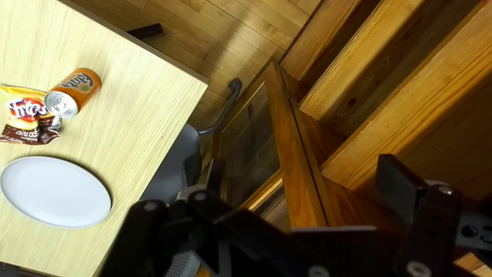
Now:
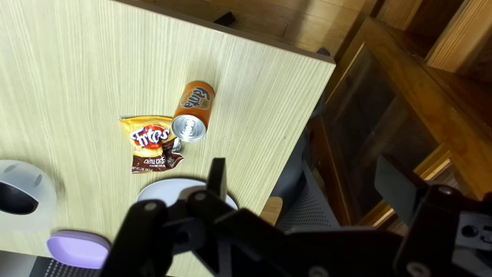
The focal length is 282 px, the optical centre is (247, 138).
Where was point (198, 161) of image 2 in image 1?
[76, 144]
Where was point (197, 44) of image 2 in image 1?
[90, 36]
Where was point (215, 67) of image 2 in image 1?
[104, 61]
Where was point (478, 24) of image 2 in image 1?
[335, 87]
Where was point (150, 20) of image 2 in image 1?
[48, 3]
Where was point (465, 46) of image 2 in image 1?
[326, 101]
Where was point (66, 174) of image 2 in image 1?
out of view
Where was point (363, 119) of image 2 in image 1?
[249, 143]
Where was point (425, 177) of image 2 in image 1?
[267, 191]
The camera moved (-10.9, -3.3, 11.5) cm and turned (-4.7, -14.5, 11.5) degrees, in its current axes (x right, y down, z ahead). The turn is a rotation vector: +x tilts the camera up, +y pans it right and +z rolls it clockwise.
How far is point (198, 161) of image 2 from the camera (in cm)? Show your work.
Same point in image 1: (76, 144)
Lens distortion: small
Corrected for the turn = (76, 144) rotated by (4.7, 14.5, -11.5) degrees = (164, 145)
Shift in x = 164 - 198 = -34 px
Pixels from centre = 164 - 247 = -83 px
Depth = (focal length * move right - pixels from centre * move ahead) / shift = (282 * (-10.9) - (-83) * 11.5) / (-34) = (-3073.8 - (-954.5)) / (-34) = -2119.3 / (-34) = 62.3 cm
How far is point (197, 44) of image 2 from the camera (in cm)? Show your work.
Same point in image 1: (90, 36)
Lens distortion: small
Corrected for the turn = (90, 36) rotated by (4.7, 14.5, -11.5) degrees = (153, 46)
Shift in x = 153 - 197 = -44 px
Pixels from centre = 153 - 247 = -94 px
Depth = (focal length * move right - pixels from centre * move ahead) / shift = (282 * (-10.9) - (-94) * 11.5) / (-44) = (-3073.8 - (-1081)) / (-44) = -1992.8 / (-44) = 45.3 cm
